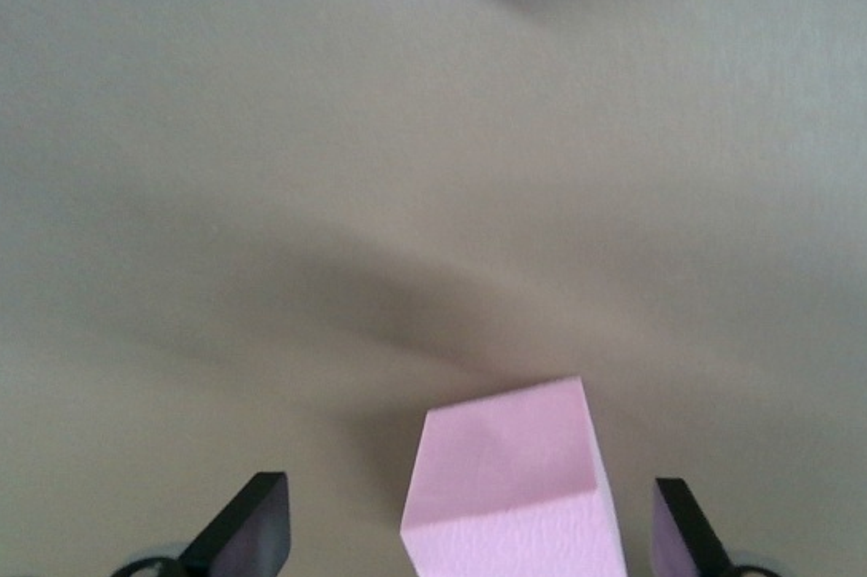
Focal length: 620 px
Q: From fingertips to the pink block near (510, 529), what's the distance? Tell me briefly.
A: Looks like 1.8 centimeters.
